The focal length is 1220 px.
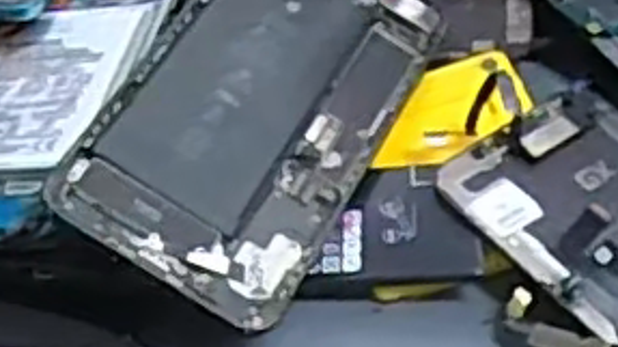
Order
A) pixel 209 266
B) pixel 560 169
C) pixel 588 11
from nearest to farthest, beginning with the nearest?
1. pixel 209 266
2. pixel 560 169
3. pixel 588 11

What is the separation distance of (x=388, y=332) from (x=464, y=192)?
0.05m

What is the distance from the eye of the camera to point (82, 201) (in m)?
0.34

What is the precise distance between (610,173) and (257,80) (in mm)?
112

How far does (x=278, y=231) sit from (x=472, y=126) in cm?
7.7

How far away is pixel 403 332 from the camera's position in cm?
35.8

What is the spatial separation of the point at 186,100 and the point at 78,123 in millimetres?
34

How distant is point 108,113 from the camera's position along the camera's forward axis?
1.188ft

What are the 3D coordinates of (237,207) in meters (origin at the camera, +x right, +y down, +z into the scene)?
(-0.021, 0.010, 0.356)

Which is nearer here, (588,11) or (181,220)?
(181,220)

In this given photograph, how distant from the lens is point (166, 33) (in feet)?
1.27

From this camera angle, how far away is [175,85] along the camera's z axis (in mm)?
375

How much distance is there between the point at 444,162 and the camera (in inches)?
14.94

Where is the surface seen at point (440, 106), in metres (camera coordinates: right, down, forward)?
(0.042, -0.021, 0.398)

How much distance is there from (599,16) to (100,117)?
0.570 ft

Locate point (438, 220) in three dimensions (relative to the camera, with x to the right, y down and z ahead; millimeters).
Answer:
(39, 14, 368)

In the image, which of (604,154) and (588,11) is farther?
(588,11)

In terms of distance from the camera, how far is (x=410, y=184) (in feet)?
1.24

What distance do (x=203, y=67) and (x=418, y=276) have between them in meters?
0.09

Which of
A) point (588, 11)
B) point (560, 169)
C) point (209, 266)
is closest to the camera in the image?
point (209, 266)

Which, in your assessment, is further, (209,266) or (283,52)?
(283,52)

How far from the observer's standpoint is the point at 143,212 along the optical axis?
1.134 ft

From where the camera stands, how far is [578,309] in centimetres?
34.5
